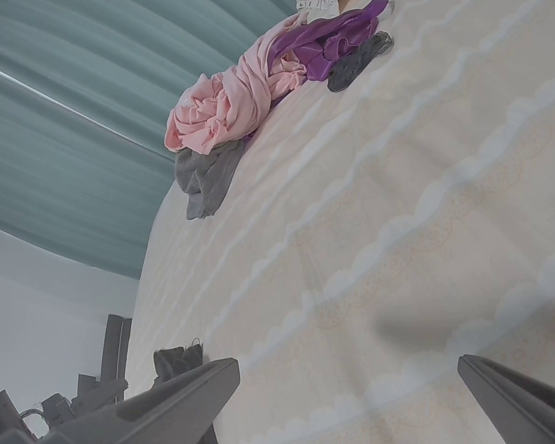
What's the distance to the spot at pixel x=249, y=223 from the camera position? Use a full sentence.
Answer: Judging by eye, the spot at pixel x=249, y=223 is 0.313 m from the camera.
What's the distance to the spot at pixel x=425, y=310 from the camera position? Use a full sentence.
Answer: Judging by eye, the spot at pixel x=425, y=310 is 0.102 m from the camera.
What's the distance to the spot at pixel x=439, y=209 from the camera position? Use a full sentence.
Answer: Judging by eye, the spot at pixel x=439, y=209 is 0.116 m from the camera.
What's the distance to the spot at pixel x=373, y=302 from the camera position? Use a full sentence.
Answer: Judging by eye, the spot at pixel x=373, y=302 is 0.130 m from the camera.
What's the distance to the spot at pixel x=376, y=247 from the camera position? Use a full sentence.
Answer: Judging by eye, the spot at pixel x=376, y=247 is 0.143 m from the camera.
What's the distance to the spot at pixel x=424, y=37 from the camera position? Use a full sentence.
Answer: Judging by eye, the spot at pixel x=424, y=37 is 0.179 m from the camera.
